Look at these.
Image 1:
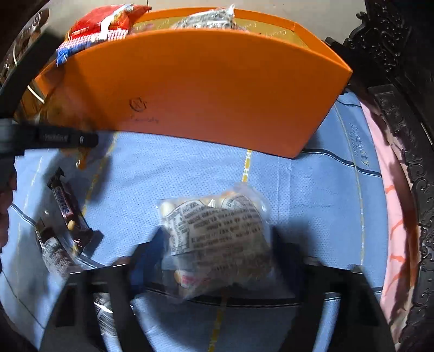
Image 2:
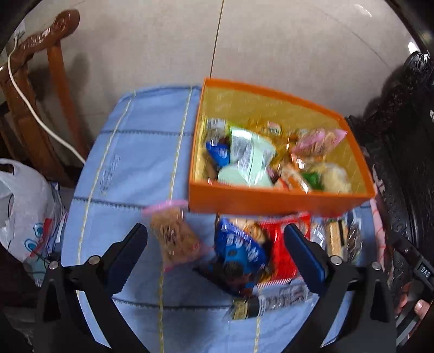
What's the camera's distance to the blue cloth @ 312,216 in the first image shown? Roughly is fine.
The blue cloth @ 312,216 in the first image shown sits about 15 cm away.
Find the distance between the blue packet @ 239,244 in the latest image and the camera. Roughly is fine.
Approximately 20 cm.
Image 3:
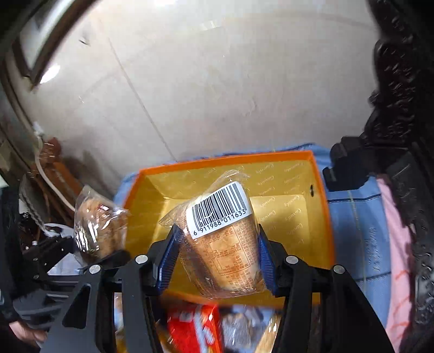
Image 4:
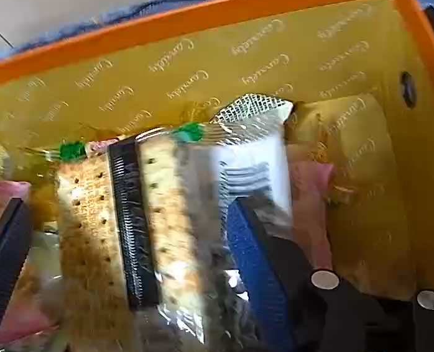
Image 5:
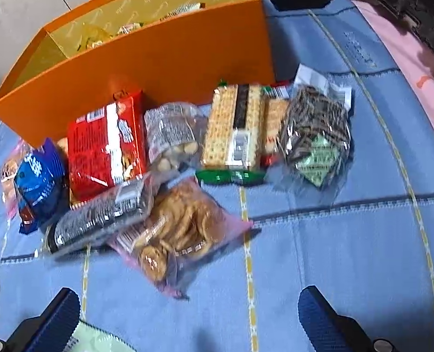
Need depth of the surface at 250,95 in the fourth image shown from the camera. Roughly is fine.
The depth is 26 cm.
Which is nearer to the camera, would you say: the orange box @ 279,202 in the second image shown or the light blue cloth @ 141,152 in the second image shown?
The orange box is nearer the lens.
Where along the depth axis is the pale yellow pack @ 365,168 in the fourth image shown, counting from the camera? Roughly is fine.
25 cm from the camera.
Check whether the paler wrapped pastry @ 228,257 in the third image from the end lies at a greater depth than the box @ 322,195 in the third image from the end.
no
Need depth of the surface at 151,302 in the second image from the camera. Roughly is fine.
Close to 19 cm.
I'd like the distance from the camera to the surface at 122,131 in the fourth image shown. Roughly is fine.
Around 30 cm.
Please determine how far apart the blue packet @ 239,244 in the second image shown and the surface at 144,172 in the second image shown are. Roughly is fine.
Roughly 21 cm.
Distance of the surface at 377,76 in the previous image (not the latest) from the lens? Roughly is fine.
It's roughly 24 cm from the lens.
